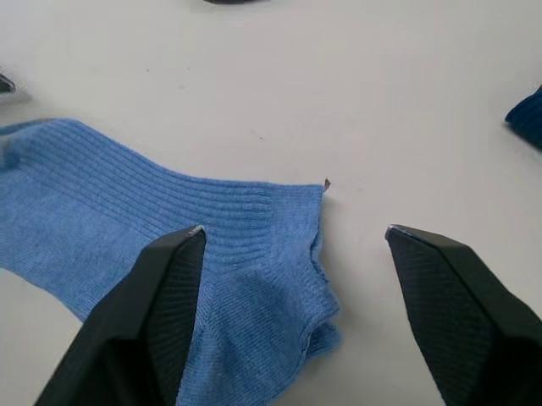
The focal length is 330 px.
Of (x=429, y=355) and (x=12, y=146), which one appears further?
(x=12, y=146)

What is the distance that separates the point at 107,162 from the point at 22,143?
47mm

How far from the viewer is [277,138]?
0.175 meters

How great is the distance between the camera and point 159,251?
7.5 cm

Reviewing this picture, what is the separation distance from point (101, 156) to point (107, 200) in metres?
0.028

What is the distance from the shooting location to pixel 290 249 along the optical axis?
0.413 ft

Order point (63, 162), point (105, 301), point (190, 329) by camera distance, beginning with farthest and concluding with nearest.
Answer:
point (63, 162) > point (190, 329) > point (105, 301)

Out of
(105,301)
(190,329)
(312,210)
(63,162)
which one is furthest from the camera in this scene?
(63,162)

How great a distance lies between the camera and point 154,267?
70 millimetres

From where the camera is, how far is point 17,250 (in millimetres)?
149

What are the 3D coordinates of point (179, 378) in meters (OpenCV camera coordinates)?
(-0.021, 0.039, 0.075)

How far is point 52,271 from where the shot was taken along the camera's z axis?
142 millimetres

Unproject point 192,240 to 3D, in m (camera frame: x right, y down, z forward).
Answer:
(-0.022, 0.010, 0.090)

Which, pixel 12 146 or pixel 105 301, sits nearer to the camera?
pixel 105 301

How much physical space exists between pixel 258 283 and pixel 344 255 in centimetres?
3.5

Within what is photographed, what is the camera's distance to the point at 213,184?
0.494 ft

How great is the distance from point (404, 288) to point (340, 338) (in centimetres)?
2.9

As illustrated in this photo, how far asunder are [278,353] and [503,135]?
147mm

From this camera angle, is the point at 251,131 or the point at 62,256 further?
the point at 251,131

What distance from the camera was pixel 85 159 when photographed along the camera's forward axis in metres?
0.171

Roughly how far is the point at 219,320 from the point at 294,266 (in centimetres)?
3.2

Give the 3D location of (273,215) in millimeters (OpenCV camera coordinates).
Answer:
(0, 5, 140)

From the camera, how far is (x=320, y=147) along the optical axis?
0.168 meters
